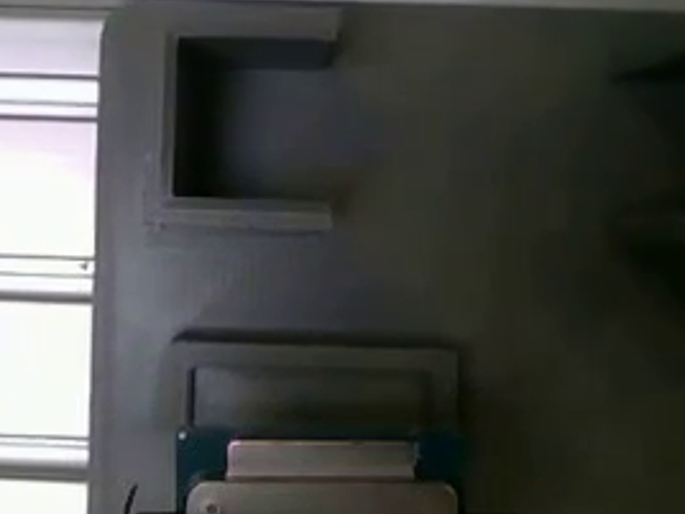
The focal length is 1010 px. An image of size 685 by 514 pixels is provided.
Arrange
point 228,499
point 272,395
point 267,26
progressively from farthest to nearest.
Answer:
point 272,395
point 267,26
point 228,499

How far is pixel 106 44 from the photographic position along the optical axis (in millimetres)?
211

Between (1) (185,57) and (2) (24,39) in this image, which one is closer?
(1) (185,57)

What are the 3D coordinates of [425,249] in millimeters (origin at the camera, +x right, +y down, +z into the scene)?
(17, -2, 215)

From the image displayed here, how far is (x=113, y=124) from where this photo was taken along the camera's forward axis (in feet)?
0.688

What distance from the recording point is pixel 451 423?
20.7 cm

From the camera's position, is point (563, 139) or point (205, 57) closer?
point (205, 57)

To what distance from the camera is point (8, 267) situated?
0.216 metres

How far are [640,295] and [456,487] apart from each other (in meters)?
0.077

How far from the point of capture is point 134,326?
0.210 meters

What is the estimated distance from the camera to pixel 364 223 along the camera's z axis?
21.4 centimetres

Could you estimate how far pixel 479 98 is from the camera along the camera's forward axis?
0.215 m

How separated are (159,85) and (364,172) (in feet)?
0.184

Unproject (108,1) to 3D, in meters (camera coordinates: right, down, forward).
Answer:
(-0.051, -0.055, 0.214)

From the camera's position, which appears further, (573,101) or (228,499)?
(573,101)

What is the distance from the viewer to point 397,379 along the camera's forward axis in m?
0.205

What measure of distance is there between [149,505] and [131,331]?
0.122 ft

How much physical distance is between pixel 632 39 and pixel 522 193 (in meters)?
0.040

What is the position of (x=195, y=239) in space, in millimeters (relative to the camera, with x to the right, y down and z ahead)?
(-31, -4, 211)

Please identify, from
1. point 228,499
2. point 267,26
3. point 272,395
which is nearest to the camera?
point 228,499

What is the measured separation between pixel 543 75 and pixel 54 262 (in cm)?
11.2

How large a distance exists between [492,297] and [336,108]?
5.2cm

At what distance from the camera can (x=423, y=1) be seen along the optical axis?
0.218 metres
